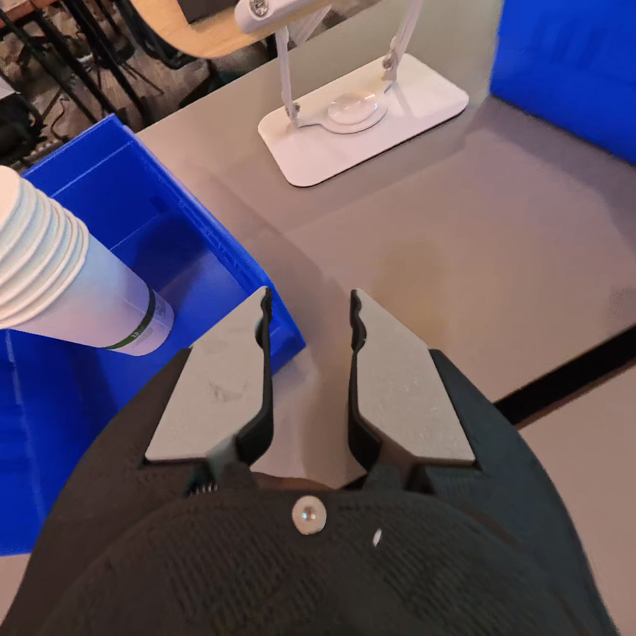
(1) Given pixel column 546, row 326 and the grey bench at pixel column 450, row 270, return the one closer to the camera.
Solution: Pixel column 546, row 326.
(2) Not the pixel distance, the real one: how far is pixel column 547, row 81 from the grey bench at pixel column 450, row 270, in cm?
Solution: 20.2 cm.
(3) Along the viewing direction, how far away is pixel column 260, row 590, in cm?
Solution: 4.2 cm.
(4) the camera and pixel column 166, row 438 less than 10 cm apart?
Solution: Yes.
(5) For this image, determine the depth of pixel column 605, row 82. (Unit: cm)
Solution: 23.1 cm.
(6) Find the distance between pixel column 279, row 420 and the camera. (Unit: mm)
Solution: 224 mm.
